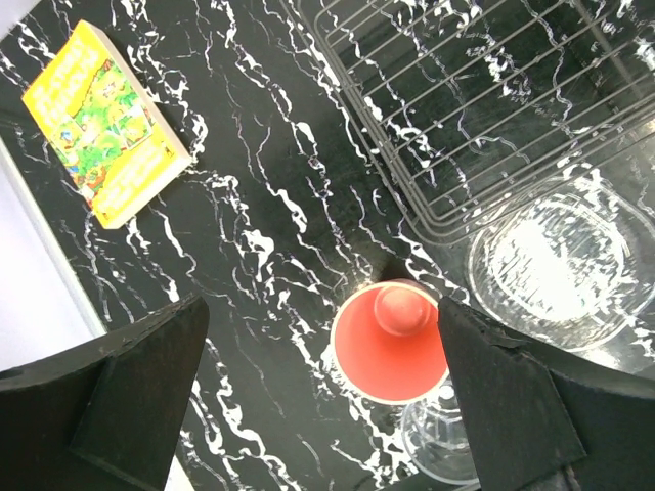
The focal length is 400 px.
### If the image were mirrored left to right before planning, on which side, left or right, would the orange-green book appear?
(1) right
(2) left
1

### Want the orange-green book closer to the image centre? Push it from which side, left or right?
(1) left
(2) right
1

### Suppose the image were accidentally flipped left-to-right. On which side of centre would the dish rack at (476, 101) then be, right or left?
(1) right
(2) left
2

